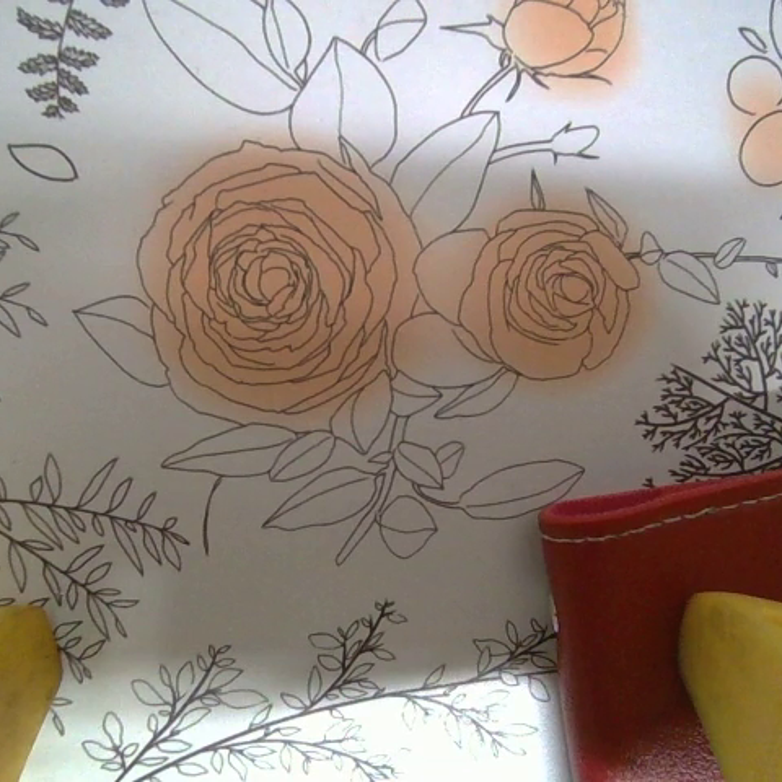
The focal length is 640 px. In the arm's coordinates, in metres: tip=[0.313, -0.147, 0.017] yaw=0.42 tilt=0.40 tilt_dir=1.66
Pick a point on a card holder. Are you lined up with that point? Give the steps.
Card holder: at (672, 562)
Going straight down, the gripper lands at: (358, 610)
Gap right in the picture ≈ 0.045 m
Gap up in the picture ≈ 0.008 m
Picture right, in the arm's axes = (cos(yaw), sin(yaw)) = (cos(0.42), sin(0.42)) = (0.913, 0.408)
Picture up, in the arm's axes = (-sin(yaw), cos(yaw)) = (-0.408, 0.913)
Move = gap right × picture right + gap up × picture up = 0.045 × (0.913, 0.408) + 0.008 × (-0.408, 0.913) = (0.038, 0.026) m
Goal = tip + move = (0.313, -0.147) + (0.038, 0.026) = (0.351, -0.121) m
Length of the move = √(0.038² + 0.026²) = 0.046 m
Lined up (within 0.02 m)? 0.046 ≥ 0.02, so no
